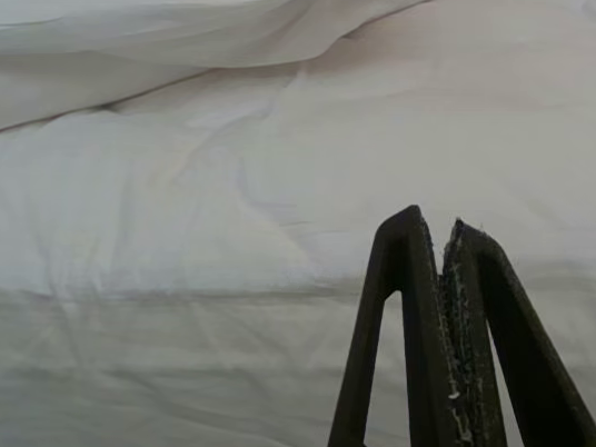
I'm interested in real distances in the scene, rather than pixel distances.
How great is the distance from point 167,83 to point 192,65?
0.038m

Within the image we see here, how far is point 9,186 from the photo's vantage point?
443mm

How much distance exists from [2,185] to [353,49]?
0.273 m

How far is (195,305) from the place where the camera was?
0.393m

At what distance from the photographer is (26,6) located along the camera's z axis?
44.3 cm

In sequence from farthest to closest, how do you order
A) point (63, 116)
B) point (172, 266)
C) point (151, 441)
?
point (63, 116) → point (151, 441) → point (172, 266)

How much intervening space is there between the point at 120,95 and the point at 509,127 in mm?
265

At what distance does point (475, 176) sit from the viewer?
0.409m

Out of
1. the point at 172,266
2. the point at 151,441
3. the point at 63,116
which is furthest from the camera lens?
the point at 63,116

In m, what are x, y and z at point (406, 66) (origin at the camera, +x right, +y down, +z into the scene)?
(0.084, -0.120, 0.552)

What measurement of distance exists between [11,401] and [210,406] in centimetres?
11.7

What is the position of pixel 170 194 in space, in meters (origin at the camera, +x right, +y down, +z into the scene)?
(-0.072, -0.016, 0.428)

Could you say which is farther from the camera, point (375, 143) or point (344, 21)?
point (344, 21)

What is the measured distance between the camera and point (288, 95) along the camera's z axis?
509 millimetres

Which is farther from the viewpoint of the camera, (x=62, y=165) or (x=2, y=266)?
(x=62, y=165)

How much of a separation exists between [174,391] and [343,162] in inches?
6.51

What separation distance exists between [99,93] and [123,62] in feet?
0.087

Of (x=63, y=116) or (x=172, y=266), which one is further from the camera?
(x=63, y=116)

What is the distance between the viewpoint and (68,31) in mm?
445

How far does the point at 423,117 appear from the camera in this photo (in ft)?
1.546

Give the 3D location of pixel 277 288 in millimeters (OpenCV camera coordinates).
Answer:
(-10, 35, 384)

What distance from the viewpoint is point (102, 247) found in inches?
16.04

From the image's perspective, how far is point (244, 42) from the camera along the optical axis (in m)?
0.491
